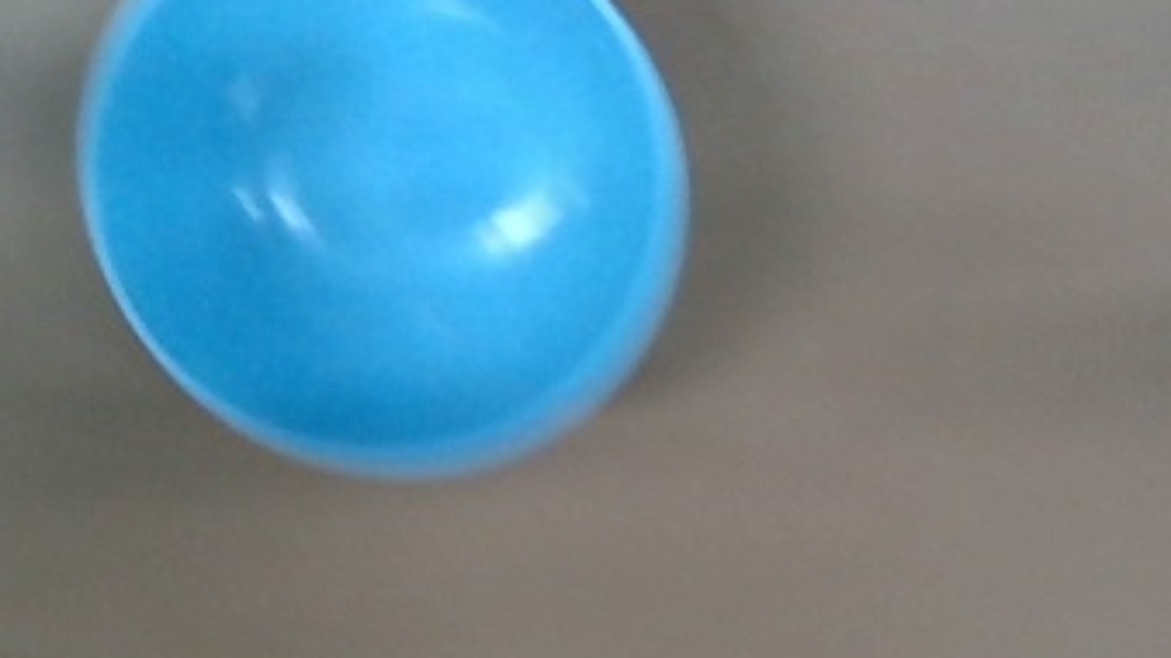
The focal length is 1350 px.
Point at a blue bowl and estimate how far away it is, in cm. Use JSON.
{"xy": [382, 164], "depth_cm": 34.0}
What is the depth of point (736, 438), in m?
0.370
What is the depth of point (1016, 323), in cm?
36.3
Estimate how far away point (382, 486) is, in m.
0.373
